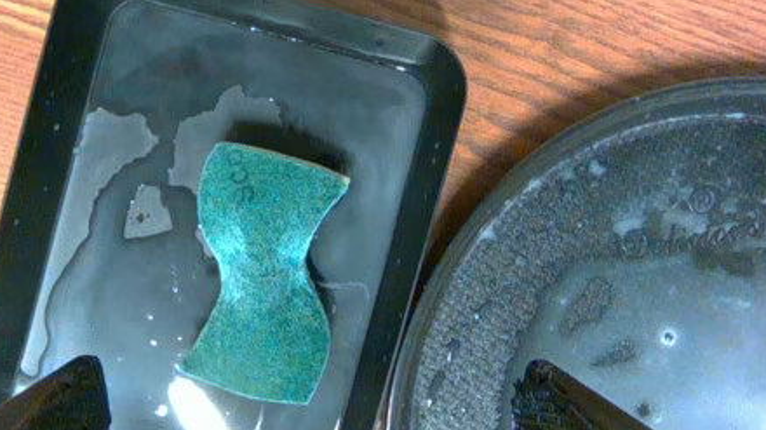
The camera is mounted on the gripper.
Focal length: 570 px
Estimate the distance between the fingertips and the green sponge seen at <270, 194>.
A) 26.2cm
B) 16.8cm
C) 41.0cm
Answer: B
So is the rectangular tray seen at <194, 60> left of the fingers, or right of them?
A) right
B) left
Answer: B
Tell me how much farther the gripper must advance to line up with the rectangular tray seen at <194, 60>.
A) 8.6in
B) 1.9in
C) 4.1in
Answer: A
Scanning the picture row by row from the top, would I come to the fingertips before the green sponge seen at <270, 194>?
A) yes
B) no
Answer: B
